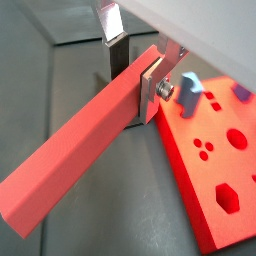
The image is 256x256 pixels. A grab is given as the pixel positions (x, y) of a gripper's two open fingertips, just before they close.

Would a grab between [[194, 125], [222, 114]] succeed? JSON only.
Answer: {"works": false, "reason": "misses"}

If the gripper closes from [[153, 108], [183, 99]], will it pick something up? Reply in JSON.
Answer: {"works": false, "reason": "finger_hits_object"}

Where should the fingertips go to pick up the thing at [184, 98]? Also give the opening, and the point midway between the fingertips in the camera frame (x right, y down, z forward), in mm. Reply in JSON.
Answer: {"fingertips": [[176, 88], [199, 109]], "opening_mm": 54, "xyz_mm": [118, -42, 296]}

